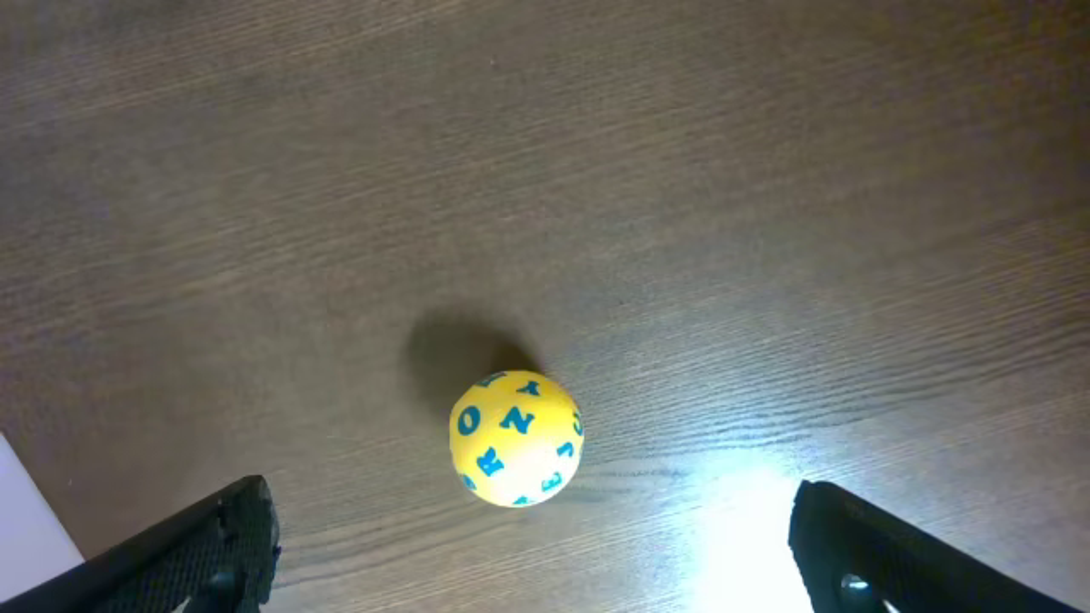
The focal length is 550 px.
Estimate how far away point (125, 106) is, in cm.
27.5
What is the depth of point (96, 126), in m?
0.275
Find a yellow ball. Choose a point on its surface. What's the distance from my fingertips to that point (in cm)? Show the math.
Where the fingertips would meet: pixel (538, 507), depth: about 9.5 cm
Yellow ball: pixel (516, 424), depth: about 24.7 cm
Forward = object depth - fingertip depth = 24.7 - 9.5 = 15.2 cm
Right of the fingertips: about -1.0 cm
Down from the fingertips: about 1.9 cm
Straight-line distance = sqrt(forward^2 + right^2 + down^2) = sqrt(15.2^2 + (-1.0)^2 + 1.9^2) = 15.4 cm
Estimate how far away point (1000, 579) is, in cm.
6.1
